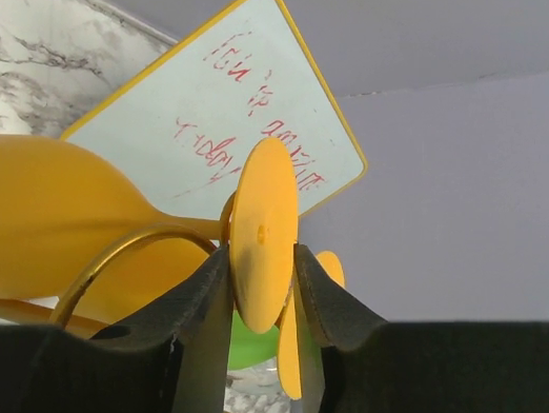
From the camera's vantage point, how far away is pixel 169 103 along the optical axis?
439mm

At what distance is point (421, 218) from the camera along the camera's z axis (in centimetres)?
84.7

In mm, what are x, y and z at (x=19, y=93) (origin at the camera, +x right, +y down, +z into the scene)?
(-260, -115, 420)

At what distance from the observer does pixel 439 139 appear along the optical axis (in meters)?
0.83

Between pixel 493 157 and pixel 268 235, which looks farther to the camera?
pixel 493 157

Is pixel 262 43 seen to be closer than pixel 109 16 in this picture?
Yes

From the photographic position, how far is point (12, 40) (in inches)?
16.29

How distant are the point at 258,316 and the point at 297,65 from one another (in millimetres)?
367

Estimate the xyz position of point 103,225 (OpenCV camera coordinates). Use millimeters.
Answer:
(-70, 8, 170)

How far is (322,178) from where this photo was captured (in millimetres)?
619

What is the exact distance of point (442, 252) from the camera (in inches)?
32.44

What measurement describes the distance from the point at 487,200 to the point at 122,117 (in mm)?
672

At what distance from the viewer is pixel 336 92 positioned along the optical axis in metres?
0.91

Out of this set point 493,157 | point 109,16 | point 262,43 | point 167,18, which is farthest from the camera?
point 493,157

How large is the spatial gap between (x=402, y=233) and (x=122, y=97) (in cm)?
64.2

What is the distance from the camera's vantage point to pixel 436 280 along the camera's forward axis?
82.8cm

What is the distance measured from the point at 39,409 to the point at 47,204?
149 millimetres

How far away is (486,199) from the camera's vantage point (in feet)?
2.56

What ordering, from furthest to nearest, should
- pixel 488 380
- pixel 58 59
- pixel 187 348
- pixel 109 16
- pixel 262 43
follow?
pixel 109 16 > pixel 58 59 > pixel 262 43 > pixel 187 348 > pixel 488 380

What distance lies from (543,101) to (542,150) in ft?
0.29

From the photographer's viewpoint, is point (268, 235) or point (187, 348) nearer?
point (187, 348)

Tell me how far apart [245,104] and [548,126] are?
0.59 m

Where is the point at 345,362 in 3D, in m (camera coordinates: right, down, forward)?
(0.008, 0.017, 0.045)
